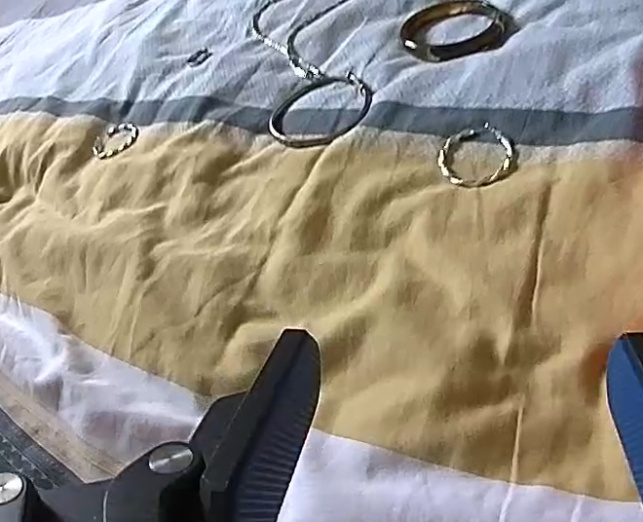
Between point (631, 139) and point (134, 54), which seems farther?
point (134, 54)

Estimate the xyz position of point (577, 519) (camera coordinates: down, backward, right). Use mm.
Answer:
(92, -181, 82)

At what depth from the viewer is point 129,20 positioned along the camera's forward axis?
1.917 feet

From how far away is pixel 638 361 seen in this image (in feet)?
0.302

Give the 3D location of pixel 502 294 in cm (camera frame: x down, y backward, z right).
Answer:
(1.5, -25.1, 7.7)

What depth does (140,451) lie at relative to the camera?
26.5cm

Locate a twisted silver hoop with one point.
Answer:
(478, 156)

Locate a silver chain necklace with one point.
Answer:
(305, 11)

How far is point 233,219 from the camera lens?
34.6 cm

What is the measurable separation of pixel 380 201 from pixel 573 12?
0.638 ft

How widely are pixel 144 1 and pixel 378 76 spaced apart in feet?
1.211

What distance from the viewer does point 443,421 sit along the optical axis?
22.6 centimetres

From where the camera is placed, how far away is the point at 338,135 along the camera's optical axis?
35.7 cm

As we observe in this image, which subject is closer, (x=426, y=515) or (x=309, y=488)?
(x=426, y=515)

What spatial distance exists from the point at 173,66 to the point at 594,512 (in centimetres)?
44.4

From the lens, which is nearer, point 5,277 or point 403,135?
point 403,135

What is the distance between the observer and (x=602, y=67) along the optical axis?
304mm

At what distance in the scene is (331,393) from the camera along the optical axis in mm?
256

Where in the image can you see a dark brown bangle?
(455, 29)

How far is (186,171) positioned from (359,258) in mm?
149

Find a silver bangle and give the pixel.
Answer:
(321, 108)
